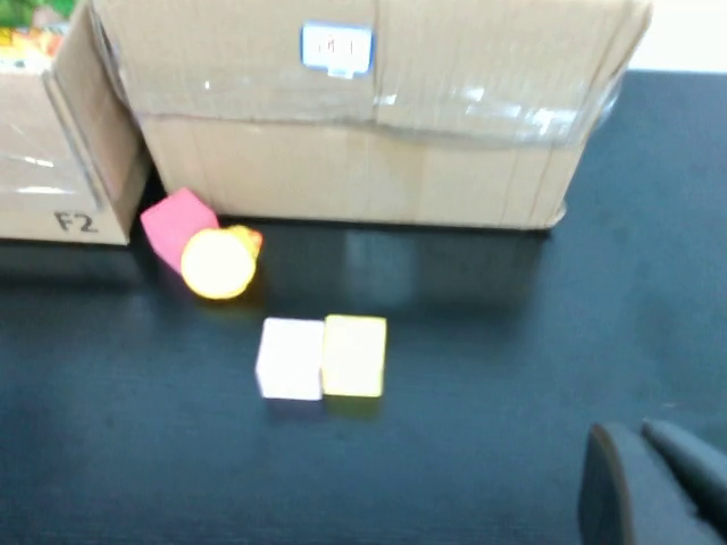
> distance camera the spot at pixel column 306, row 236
Roughly 50.7 cm
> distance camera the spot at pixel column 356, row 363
Roughly 40.6 cm
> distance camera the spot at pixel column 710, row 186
Roughly 53.5 cm
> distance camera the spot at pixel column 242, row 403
Roughly 42.9 cm
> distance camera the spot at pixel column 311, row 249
Roughly 50.0 cm
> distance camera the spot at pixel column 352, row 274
Roughly 48.7 cm
